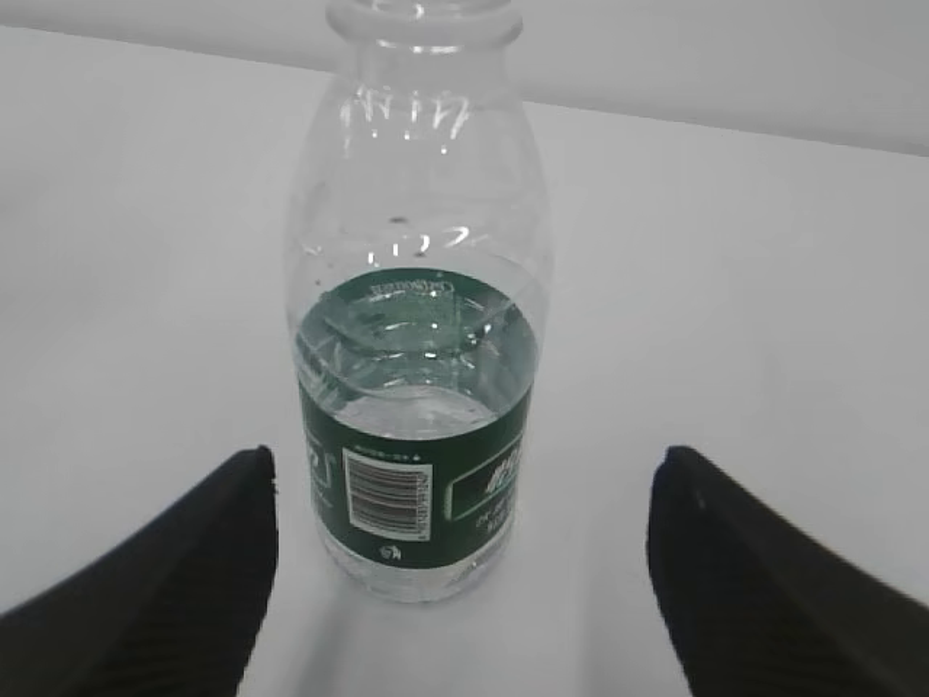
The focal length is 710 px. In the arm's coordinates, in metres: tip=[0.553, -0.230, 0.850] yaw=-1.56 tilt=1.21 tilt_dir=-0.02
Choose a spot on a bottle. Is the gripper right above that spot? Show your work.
Bottle: at (417, 246)
Spot straight below the gripper: (429, 673)
Gap right in the picture ≈ -0.007 m
Gap up in the picture ≈ 0.192 m
Picture right, in the arm's axes = (cos(yaw), sin(yaw)) = (cos(-1.56), sin(-1.56)) = (0.011, -1.000)
Picture up, in the arm's axes = (-sin(yaw), cos(yaw)) = (1.000, 0.011)
Move = gap right · picture right + gap up · picture up = -0.007 · (0.011, -1.000) + 0.192 · (1.000, 0.011) = (0.192, 0.009) m
New position = tip + move = (0.553, -0.230) + (0.192, 0.009) = (0.745, -0.221) m
Length of the move = √(0.192² + 0.009²) = 0.192 m
Lined up (within 0.02 m)? 0.192 ≥ 0.02, so no
